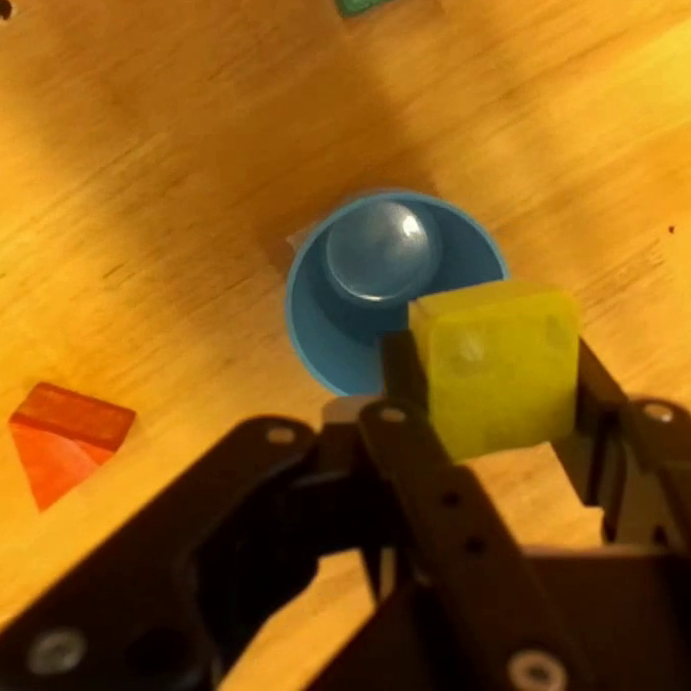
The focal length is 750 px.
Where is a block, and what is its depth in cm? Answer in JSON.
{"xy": [494, 331], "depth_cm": 14.2}
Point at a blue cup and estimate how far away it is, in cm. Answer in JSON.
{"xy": [398, 247], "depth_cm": 33.7}
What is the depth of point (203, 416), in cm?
38.4
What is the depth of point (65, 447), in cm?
34.8
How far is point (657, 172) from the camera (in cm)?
35.3
